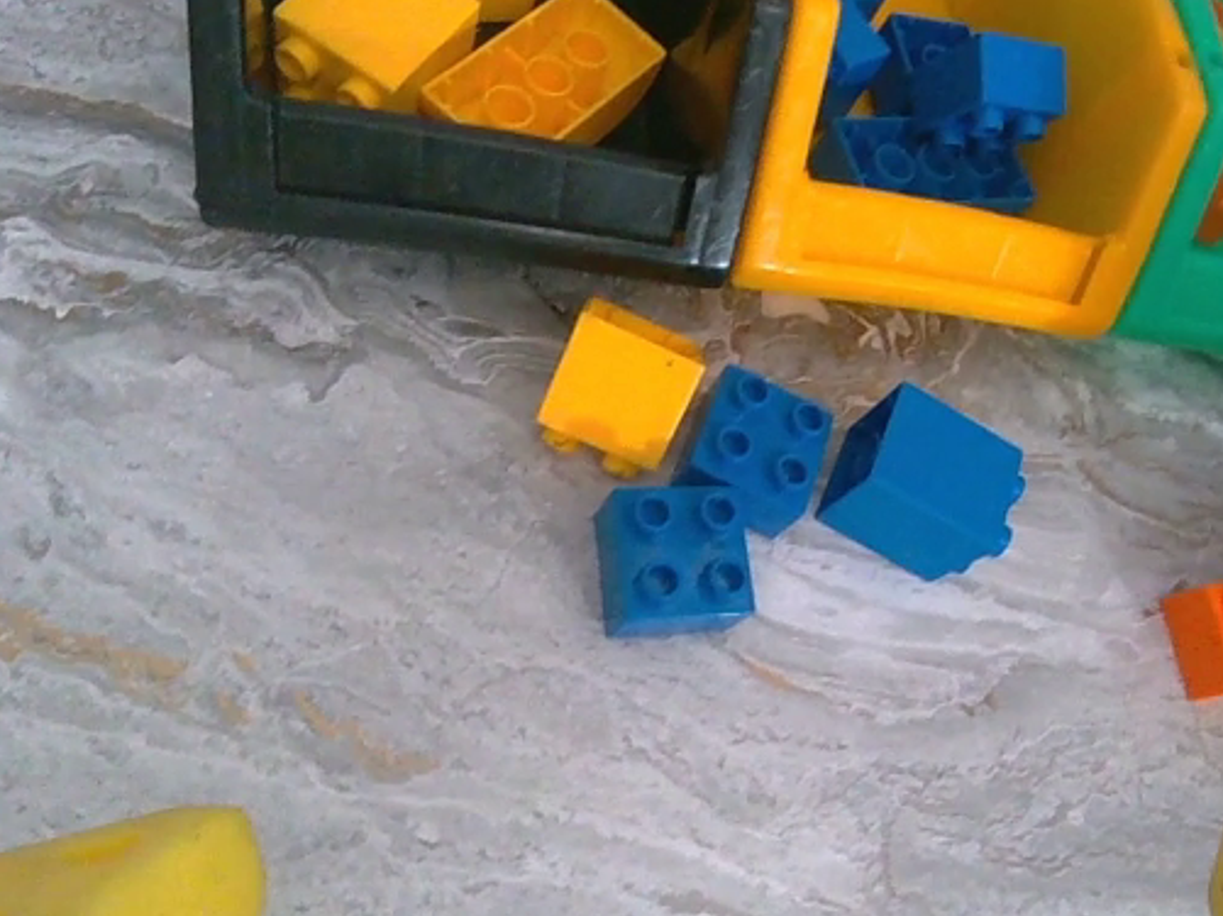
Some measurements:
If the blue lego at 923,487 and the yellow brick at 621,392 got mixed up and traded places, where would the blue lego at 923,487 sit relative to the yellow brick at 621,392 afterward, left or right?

left

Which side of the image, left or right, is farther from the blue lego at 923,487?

left

